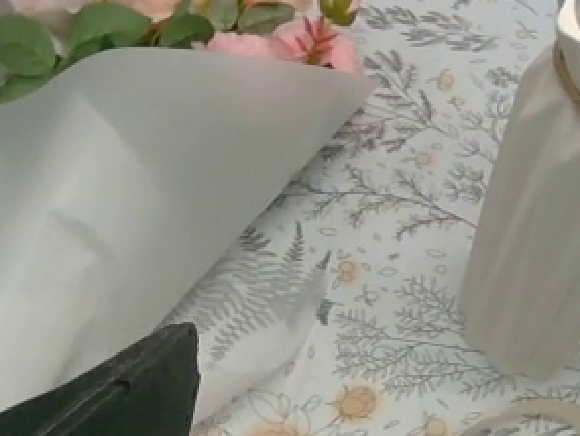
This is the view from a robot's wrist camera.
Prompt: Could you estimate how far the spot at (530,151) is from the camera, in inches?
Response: ~11.6 inches

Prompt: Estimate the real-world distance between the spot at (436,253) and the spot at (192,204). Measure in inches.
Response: ~6.0 inches

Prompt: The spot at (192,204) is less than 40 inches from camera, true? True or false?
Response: True

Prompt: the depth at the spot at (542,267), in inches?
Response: ~12.9 inches

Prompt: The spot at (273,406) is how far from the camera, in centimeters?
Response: ~43.7 centimeters

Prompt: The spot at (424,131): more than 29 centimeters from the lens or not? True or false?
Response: True

